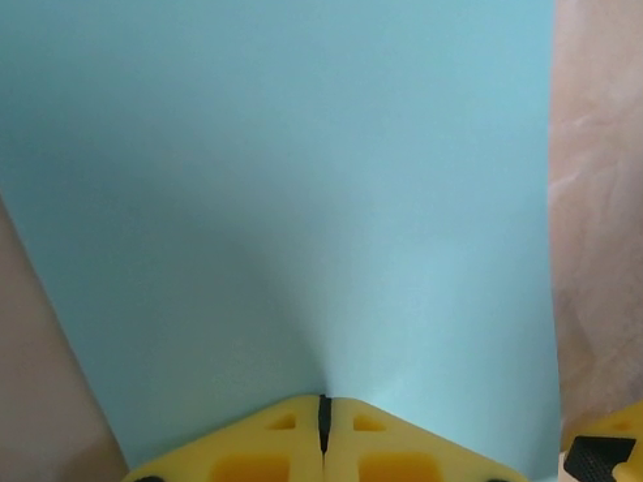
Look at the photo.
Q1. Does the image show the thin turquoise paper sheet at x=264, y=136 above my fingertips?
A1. Yes.

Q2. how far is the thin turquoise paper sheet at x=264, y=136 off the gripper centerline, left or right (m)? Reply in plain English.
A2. I need to move sideways to line up with the thin turquoise paper sheet, and the move is 0.009 m to the left.

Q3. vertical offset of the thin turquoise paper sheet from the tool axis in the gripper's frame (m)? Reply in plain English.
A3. The up/down offset of the thin turquoise paper sheet from the tool axis, in the gripper's frame, is 0.053 m up.

